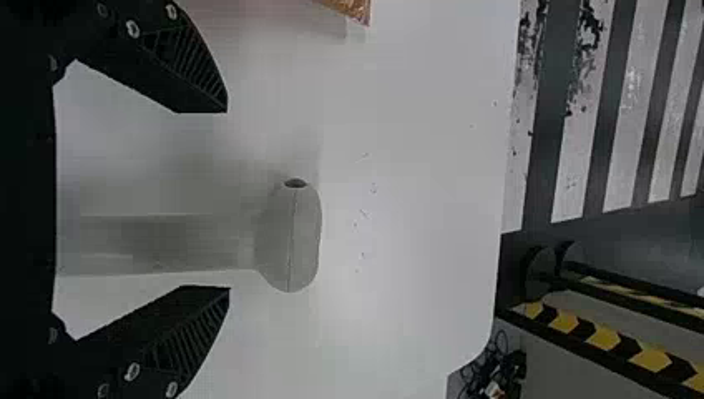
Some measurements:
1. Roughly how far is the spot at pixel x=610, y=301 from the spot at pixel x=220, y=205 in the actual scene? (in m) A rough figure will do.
2.1
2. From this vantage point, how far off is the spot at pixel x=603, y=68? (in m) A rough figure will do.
2.2
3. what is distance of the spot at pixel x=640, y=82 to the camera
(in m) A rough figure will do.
2.6
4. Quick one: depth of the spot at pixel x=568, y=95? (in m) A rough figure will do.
2.0
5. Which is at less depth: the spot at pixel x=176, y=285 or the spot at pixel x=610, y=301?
spot at pixel x=176, y=285
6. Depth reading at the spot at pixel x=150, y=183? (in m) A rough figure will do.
0.2
